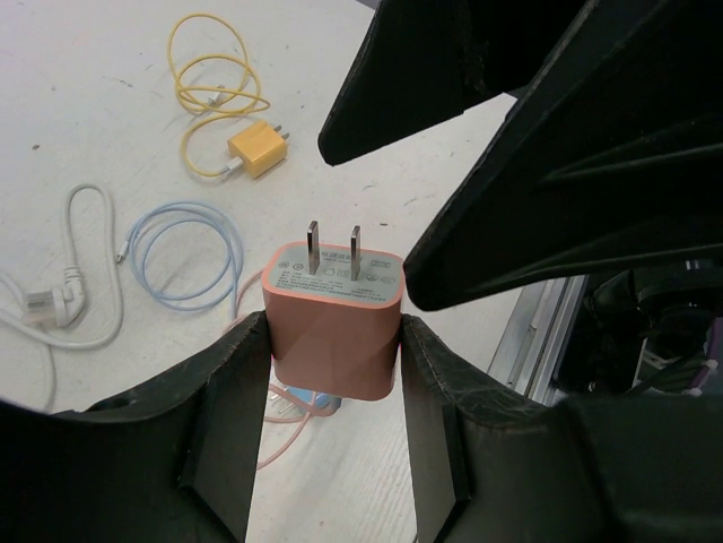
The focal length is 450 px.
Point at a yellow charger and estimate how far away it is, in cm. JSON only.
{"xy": [258, 149], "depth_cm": 43.0}
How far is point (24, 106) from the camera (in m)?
0.441
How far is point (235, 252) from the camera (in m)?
0.416
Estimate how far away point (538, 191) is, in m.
0.086
